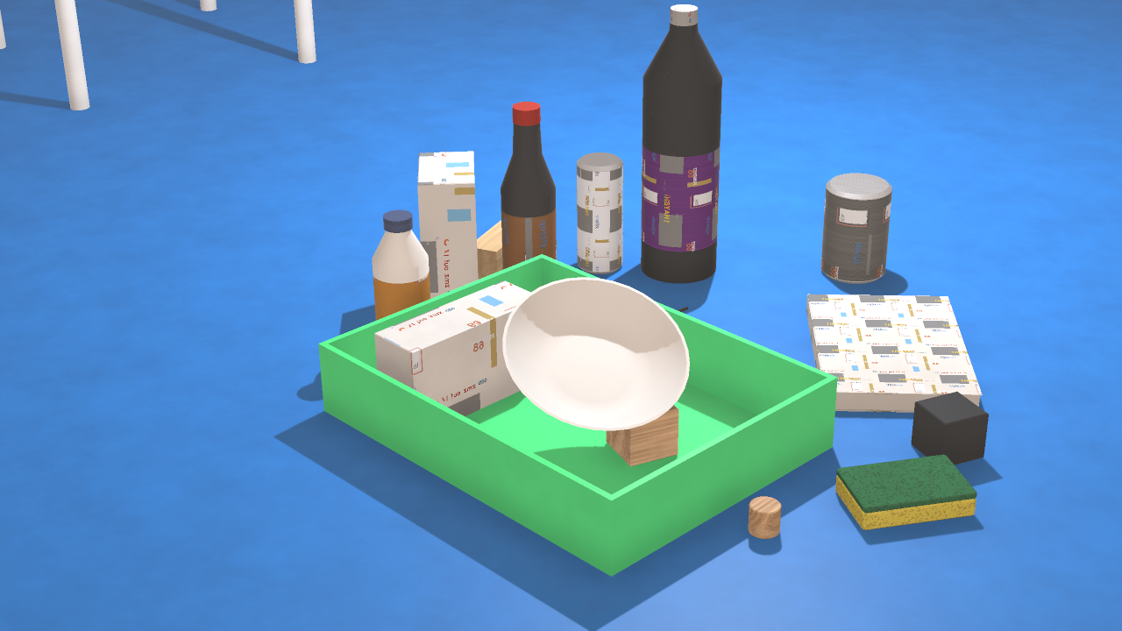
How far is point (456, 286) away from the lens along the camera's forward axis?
180.3cm

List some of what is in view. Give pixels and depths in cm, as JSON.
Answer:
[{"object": "cylinder", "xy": [764, 517], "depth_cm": 143.6}, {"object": "bottle", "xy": [528, 193], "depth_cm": 178.9}]

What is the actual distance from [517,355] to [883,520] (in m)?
0.363

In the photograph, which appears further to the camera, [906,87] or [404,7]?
[404,7]

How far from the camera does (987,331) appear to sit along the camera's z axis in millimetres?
1798

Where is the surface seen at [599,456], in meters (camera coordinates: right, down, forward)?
(0.036, 0.132, 1.568)

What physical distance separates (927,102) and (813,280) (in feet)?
2.196

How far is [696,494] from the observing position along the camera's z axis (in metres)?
1.449

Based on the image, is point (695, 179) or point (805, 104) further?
point (805, 104)

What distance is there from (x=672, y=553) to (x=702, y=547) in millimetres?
28

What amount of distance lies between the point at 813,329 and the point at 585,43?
3.675 ft

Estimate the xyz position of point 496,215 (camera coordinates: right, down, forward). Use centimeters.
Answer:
(-8.1, -12.7, 210.5)

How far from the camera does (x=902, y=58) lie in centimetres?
266.8

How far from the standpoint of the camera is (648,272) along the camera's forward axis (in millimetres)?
1932

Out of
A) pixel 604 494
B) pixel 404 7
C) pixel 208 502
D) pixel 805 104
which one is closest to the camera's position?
pixel 604 494

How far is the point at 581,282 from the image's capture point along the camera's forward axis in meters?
1.598

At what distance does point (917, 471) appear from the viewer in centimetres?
149.6

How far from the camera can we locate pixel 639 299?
5.246 feet
